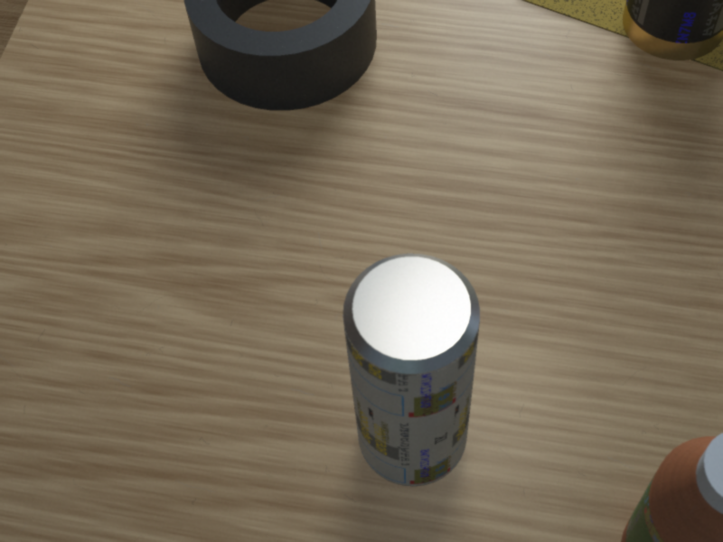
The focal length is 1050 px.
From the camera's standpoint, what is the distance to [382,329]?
1.299ft

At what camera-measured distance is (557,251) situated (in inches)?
22.29

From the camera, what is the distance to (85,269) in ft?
1.883

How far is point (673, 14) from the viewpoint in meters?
0.599

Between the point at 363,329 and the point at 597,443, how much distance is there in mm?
172

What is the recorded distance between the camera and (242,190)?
597mm

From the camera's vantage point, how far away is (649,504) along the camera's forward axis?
0.423 meters

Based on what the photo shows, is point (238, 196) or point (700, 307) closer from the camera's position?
point (700, 307)

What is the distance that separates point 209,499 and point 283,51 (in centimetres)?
24.9

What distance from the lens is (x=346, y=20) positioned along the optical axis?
0.595 metres

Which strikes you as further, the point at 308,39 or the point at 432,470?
the point at 308,39

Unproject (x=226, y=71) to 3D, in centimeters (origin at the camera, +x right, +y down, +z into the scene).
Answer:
(-7.9, -11.6, 60.9)

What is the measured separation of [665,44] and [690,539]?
1.077 ft

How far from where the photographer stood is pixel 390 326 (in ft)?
1.300

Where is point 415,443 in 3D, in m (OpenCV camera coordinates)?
(0.023, 0.074, 0.450)

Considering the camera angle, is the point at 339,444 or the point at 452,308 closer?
the point at 452,308

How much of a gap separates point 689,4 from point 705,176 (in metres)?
0.098
